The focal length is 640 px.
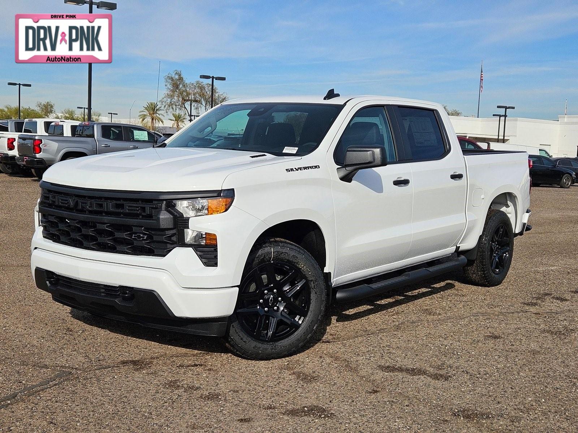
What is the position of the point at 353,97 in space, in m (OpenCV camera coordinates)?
(0.56, -1.02, 5.52)

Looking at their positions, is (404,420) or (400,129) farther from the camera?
(400,129)

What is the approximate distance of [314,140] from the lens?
5.05 m

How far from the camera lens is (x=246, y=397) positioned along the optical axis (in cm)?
389

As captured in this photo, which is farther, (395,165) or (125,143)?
(125,143)

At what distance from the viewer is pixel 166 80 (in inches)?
2662

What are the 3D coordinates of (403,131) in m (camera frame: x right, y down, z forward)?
(1.05, -0.78, 5.83)

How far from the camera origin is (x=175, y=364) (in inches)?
175

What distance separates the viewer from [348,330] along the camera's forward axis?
5324 millimetres

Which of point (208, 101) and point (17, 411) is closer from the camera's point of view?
point (17, 411)

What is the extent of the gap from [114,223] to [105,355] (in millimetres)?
1055

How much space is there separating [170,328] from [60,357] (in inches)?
37.4

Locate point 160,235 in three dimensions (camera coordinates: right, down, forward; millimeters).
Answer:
(-808, 117, 4023)

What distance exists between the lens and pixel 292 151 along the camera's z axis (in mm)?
4961

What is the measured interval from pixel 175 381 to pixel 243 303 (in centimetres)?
67

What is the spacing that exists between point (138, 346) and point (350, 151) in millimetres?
2161

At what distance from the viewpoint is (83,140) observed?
1847 cm

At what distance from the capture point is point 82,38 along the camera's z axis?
25266mm

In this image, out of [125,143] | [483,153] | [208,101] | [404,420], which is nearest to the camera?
[404,420]

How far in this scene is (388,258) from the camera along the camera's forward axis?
547 cm

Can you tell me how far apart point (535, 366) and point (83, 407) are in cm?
306

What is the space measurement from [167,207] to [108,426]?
4.37 feet

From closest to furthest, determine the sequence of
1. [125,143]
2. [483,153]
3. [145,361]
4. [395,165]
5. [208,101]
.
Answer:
[145,361] → [395,165] → [483,153] → [125,143] → [208,101]
